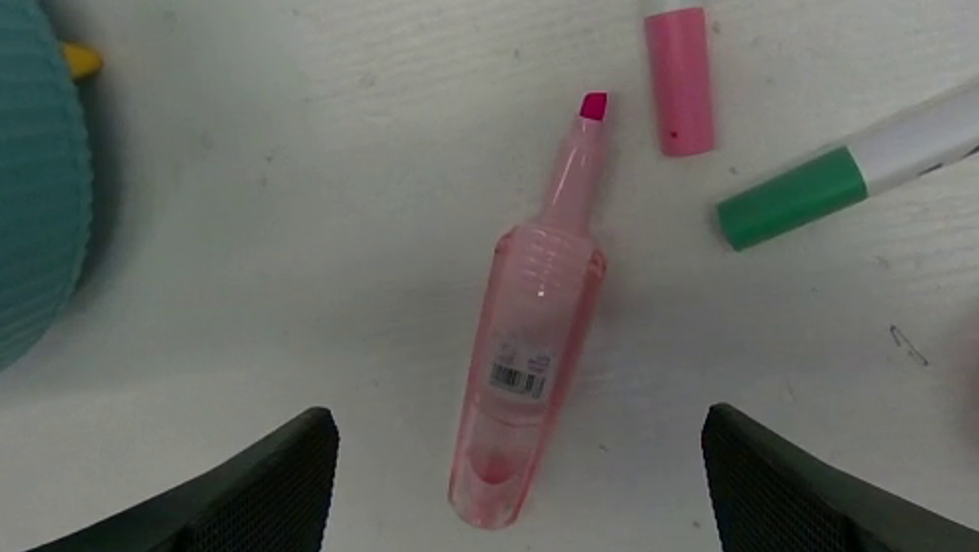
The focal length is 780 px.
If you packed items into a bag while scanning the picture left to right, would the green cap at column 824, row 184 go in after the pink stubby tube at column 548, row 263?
Yes

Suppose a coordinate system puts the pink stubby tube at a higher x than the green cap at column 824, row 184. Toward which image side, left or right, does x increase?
Left

